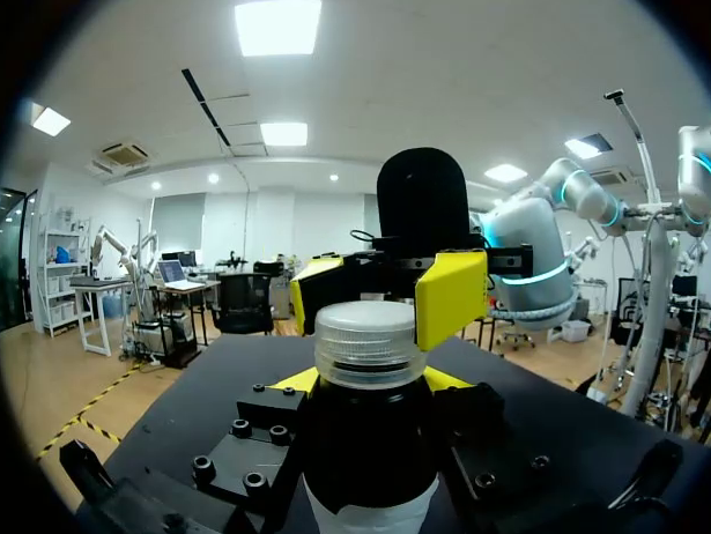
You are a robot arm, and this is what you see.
> Where along the depth axis is the spot at pixel (x=267, y=317), counting from the camera, in feet?
It's 6.5 feet away.
> Please give distance of the spot at pixel (x=205, y=335) from the spot at pixel (x=428, y=123). Give it in feet.
Roughly 11.1 feet in a straight line.
> Check whether the distance from the camera to the spot at pixel (x=205, y=335) is below 20 feet.
yes
> Along the viewing direction, how far away is the spot at pixel (x=193, y=139), in feet?
7.3 feet from the camera.
> Compare the depth of the spot at pixel (x=428, y=123) and the spot at pixel (x=201, y=112); which is closer to the camera?
I'd say the spot at pixel (x=201, y=112).
> How far are the spot at pixel (x=303, y=128) and the spot at pixel (x=475, y=175) from each other, in feet?
I get 9.4 feet.
